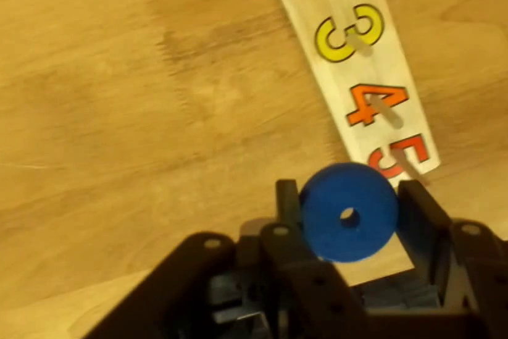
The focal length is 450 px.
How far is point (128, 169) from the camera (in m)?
0.292
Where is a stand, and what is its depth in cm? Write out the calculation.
Pixel: (312, 30)
Edge pixels: (309, 67), (396, 30)
Size in the image = √((396 - 309)² + (67 - 30)²) = 95 px
Physical size ≈ 5.5 cm
Depth = focal length × physical size / size in the image = 450 × 5.5 / 95 = 26.1 cm
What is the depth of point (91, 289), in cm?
32.8
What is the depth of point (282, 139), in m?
0.293
